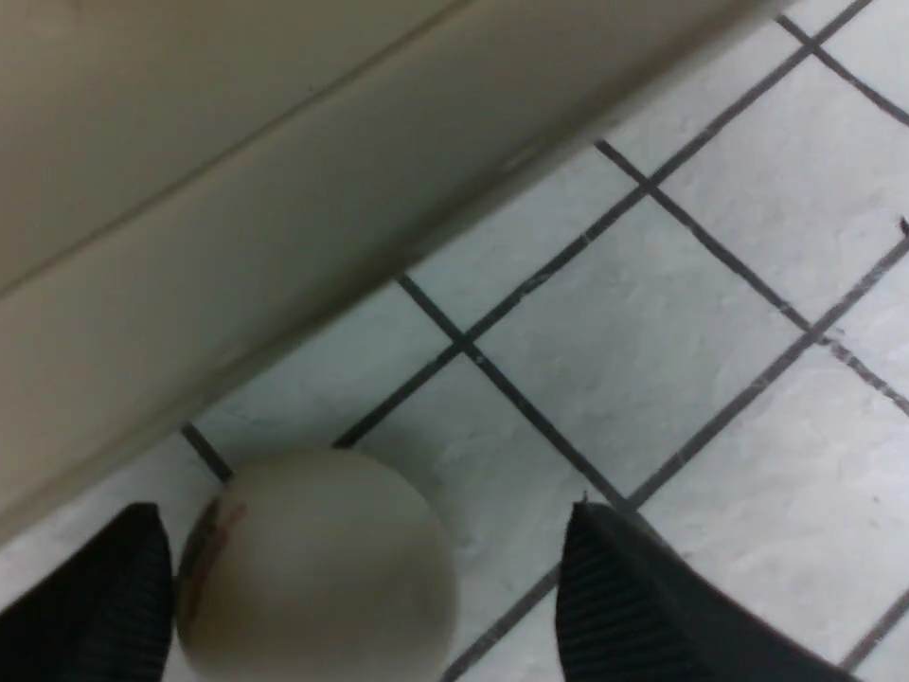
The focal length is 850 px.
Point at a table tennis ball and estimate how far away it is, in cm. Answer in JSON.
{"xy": [316, 566], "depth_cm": 11.4}
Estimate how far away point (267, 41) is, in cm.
17.5
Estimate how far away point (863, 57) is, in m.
0.173
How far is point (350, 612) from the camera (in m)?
0.113
